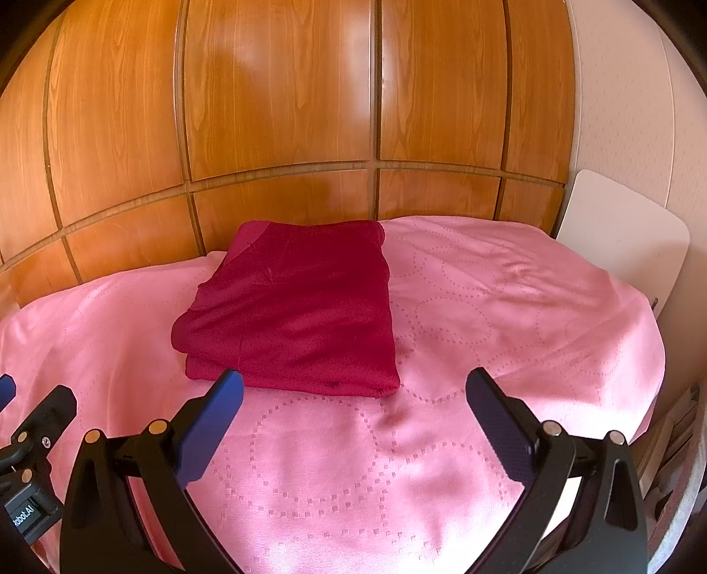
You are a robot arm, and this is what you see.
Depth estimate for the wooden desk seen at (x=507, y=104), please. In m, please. There isn't a wooden desk in this view.
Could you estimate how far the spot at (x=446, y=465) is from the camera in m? ~0.181 m
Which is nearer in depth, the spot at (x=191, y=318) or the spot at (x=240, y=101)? the spot at (x=191, y=318)
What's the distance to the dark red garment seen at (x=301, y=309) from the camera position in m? ~0.276 m
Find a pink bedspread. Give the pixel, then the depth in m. (x=486, y=309), 0.355 m
